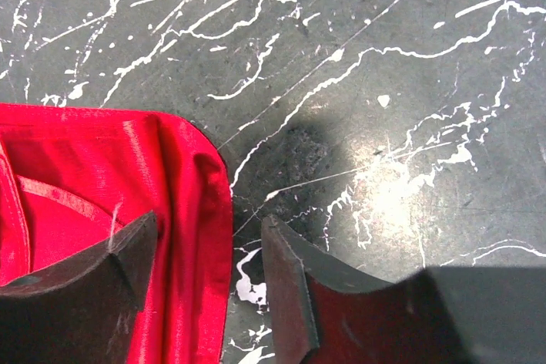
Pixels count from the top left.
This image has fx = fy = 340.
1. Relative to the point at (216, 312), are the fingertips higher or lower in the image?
Higher.
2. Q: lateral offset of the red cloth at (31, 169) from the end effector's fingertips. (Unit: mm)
Left: 94 millimetres.
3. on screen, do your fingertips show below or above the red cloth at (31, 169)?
Below.
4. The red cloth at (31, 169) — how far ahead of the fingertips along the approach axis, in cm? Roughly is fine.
About 4 centimetres.
